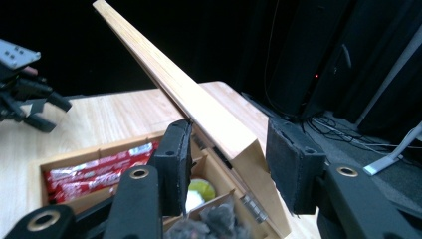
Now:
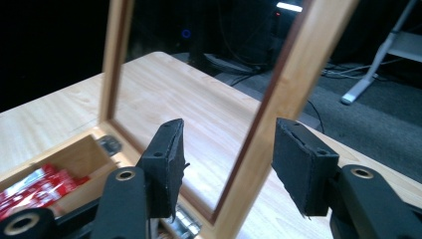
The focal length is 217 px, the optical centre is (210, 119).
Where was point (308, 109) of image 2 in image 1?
hidden
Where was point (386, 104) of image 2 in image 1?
[408, 187]
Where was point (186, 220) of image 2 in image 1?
[258, 208]
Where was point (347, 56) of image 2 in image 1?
[375, 130]
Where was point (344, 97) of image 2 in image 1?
[366, 168]
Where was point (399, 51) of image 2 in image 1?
out of view
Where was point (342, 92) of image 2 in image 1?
[364, 163]
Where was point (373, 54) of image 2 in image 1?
[402, 136]
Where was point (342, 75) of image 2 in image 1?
[367, 147]
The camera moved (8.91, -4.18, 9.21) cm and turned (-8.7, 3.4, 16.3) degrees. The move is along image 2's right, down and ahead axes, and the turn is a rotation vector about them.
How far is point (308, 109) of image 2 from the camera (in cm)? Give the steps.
Same point in image 1: hidden, so can't triangulate
Estimated depth: about 142.6 cm
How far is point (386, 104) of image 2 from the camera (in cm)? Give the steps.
Same point in image 1: (408, 187)
Lens distortion: small
Corrected for the turn = (408, 187) rotated by (8.7, -3.4, -16.3) degrees = (389, 98)
Parallax in y = 98 - 104 = -6 px, too small to triangulate
Estimated depth: about 145.4 cm
